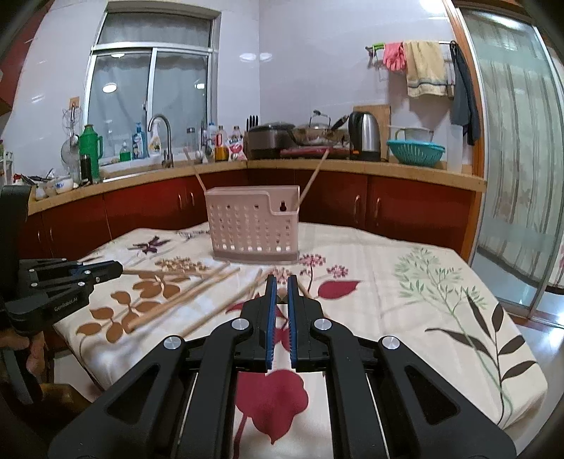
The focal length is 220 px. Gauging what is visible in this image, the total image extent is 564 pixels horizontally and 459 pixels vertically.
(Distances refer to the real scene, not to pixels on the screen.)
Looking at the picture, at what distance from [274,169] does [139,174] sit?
0.640 m

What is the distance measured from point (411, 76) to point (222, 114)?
1.408 metres

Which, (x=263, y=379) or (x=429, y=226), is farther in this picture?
(x=429, y=226)

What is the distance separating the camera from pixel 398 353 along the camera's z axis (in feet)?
0.198

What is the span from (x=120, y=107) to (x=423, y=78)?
2011mm

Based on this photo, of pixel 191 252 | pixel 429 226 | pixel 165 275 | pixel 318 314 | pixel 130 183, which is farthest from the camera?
pixel 130 183

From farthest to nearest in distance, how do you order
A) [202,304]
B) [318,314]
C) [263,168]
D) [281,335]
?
[263,168], [202,304], [281,335], [318,314]

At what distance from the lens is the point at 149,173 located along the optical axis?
808 millimetres

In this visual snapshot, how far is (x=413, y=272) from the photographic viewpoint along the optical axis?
0.366m

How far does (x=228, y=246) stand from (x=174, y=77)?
5.800ft

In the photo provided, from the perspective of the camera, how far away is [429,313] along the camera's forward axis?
0.831 ft

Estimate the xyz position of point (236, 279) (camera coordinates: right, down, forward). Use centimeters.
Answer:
(-8.2, 9.0, 38.1)

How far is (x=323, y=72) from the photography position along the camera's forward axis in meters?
1.237

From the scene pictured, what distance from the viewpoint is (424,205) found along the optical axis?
1.914 feet

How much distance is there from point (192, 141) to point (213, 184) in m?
0.706

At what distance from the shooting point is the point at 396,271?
14.77 inches

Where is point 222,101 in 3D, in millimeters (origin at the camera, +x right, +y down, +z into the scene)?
(-487, -1045, 1515)

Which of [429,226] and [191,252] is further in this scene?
[429,226]

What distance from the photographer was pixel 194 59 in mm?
1381

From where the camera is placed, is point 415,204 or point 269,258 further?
point 415,204

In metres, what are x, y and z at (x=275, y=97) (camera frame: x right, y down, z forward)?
(-0.056, -1.123, 1.610)

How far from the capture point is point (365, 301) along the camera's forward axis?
30.4 centimetres

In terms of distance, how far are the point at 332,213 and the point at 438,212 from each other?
1.359 feet
